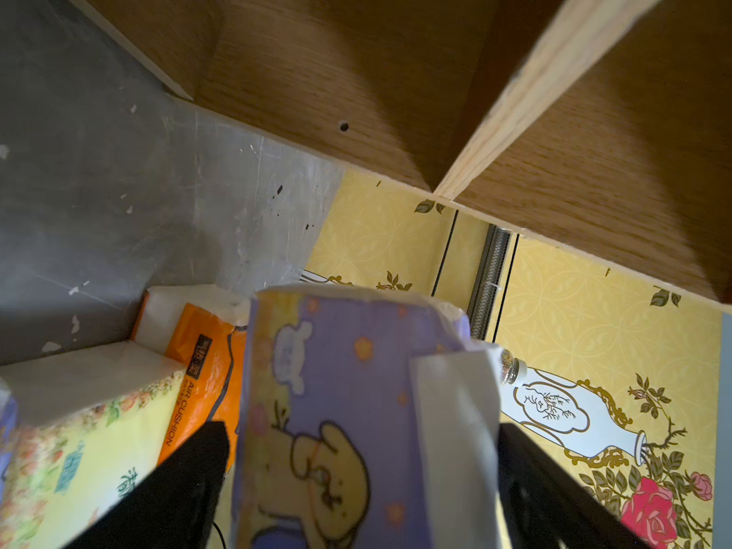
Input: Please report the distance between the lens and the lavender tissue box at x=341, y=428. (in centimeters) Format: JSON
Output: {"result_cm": 7.9}
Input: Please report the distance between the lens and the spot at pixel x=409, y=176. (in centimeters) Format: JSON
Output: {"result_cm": 16.4}
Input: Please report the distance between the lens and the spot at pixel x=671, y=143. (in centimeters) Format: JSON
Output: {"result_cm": 15.7}
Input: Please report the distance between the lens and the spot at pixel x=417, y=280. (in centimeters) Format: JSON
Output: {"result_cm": 72.6}
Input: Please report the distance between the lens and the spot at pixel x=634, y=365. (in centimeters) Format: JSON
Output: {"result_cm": 71.4}
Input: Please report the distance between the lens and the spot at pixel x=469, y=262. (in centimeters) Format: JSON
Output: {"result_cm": 73.5}
